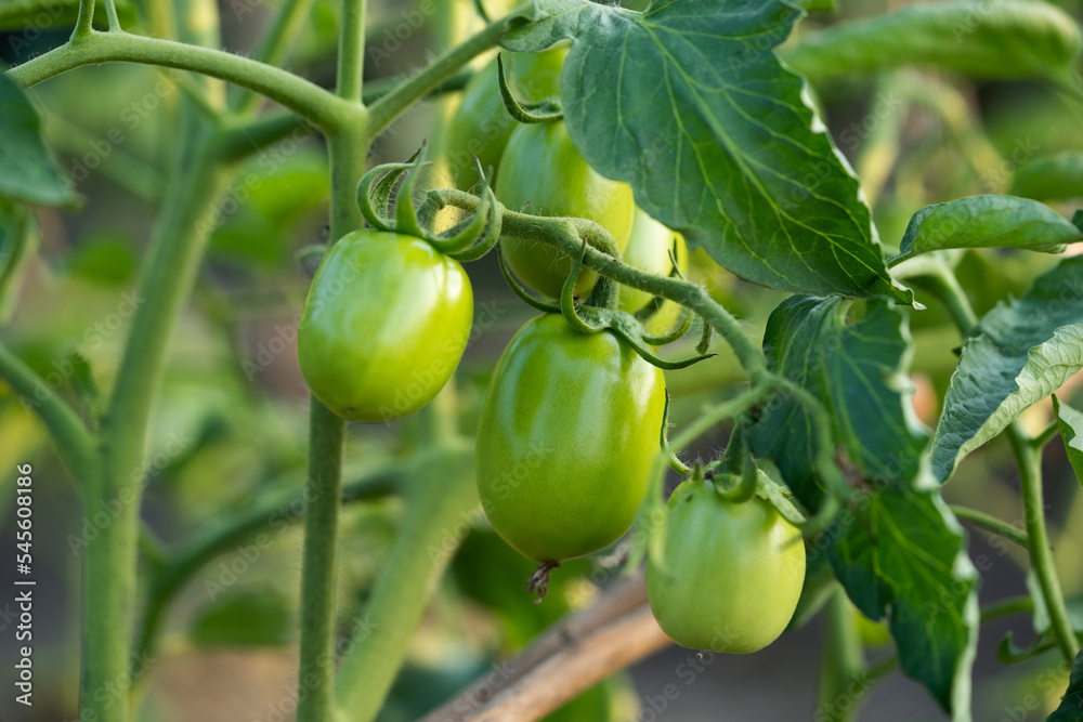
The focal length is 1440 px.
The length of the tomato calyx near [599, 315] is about 0.058 m.
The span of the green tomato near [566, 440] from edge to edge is 0.045 m.
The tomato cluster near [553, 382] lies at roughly 0.363 m from the camera.
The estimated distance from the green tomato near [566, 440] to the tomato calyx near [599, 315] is 0.034 m.
